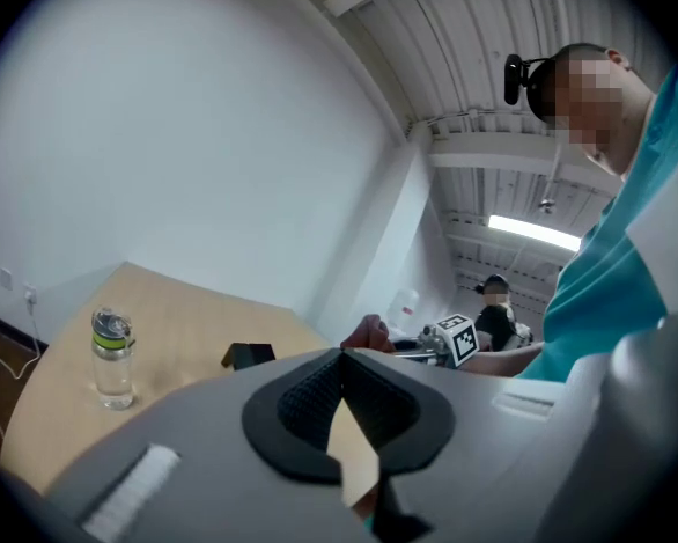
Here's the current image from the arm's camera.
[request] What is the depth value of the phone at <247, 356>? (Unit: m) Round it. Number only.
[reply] 0.4
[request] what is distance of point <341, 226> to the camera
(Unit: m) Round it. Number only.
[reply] 1.3
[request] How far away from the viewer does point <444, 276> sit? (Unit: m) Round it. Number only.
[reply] 4.1
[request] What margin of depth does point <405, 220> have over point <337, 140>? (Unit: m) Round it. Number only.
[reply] 0.4
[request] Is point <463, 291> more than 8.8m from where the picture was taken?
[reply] no
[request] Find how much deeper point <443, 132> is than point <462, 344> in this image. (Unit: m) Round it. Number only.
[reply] 1.2
